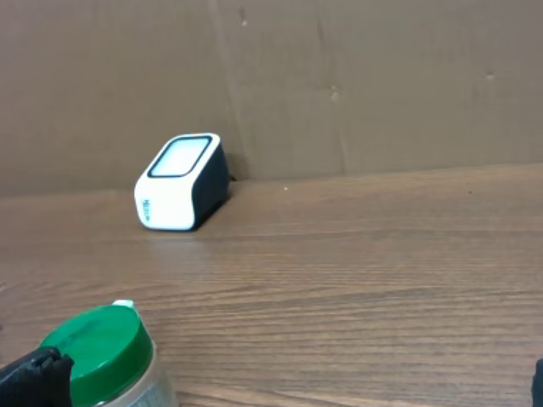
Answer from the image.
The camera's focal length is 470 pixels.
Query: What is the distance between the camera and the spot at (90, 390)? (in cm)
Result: 26.5 cm
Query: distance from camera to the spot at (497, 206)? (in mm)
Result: 479 mm
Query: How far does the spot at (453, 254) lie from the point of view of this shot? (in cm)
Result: 42.2 cm
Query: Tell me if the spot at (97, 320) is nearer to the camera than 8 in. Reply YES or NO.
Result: NO
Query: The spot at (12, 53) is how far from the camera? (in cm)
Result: 76.5 cm
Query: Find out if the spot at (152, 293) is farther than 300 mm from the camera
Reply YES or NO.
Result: YES
